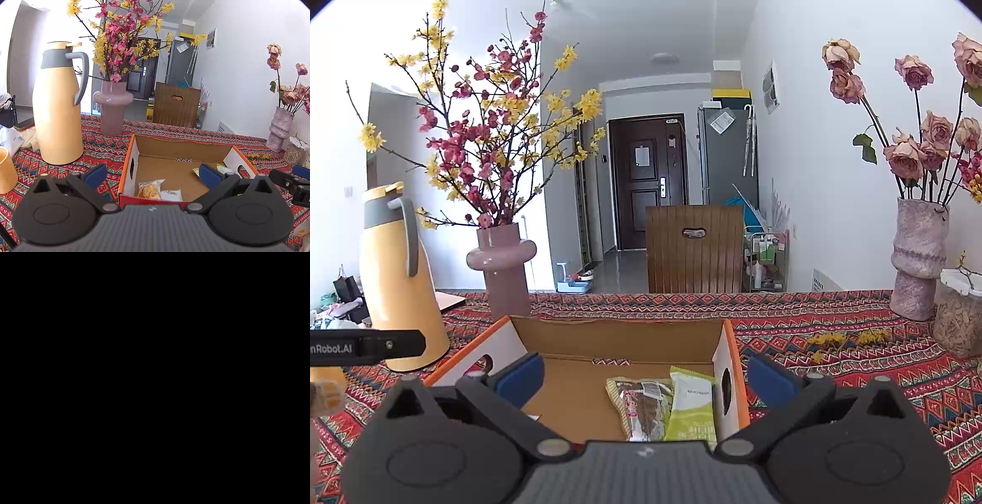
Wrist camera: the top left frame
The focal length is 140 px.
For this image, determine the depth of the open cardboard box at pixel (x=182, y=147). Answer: 41.9cm.
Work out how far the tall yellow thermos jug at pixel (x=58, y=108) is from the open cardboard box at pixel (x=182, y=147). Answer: 34.8cm.
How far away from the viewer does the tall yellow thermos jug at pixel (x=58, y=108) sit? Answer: 27.3cm.
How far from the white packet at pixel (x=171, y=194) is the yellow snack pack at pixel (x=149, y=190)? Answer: 6.1cm.
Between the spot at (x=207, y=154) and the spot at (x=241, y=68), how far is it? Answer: 123.0cm.
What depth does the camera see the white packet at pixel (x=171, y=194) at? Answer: 29.1cm.
